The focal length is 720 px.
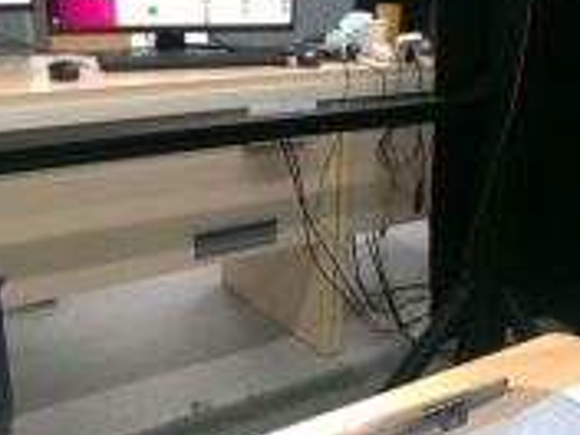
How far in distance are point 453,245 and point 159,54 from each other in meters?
0.833

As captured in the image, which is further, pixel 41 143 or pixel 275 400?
pixel 275 400

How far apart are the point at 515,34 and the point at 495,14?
60mm

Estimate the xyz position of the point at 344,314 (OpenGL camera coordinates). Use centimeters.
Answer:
(15.6, -28.2, -206.2)

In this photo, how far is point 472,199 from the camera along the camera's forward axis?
5.092 feet

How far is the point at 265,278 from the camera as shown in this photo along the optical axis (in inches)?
81.26

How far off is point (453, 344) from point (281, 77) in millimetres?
733

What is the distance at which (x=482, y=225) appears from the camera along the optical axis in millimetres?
1528

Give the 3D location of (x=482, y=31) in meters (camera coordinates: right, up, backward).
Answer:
(0.380, 0.367, -1.427)

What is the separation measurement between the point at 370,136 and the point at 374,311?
0.592 metres

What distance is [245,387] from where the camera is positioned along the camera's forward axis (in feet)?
5.686

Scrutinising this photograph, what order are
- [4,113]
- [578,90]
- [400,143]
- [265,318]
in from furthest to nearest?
[265,318]
[400,143]
[578,90]
[4,113]

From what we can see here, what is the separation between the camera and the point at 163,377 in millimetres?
1771

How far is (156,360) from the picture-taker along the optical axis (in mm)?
1841

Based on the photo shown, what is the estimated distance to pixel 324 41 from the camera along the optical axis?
1959mm

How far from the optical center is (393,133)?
1.748m

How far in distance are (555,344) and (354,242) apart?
3.756ft

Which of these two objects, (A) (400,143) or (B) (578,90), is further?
(A) (400,143)

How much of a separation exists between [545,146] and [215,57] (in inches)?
30.10

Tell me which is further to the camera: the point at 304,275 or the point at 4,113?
the point at 304,275

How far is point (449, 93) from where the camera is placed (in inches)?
57.56

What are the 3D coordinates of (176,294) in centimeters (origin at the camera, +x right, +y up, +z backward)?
(-35.7, -24.4, -223.5)

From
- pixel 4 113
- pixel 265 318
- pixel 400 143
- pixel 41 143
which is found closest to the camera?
pixel 41 143
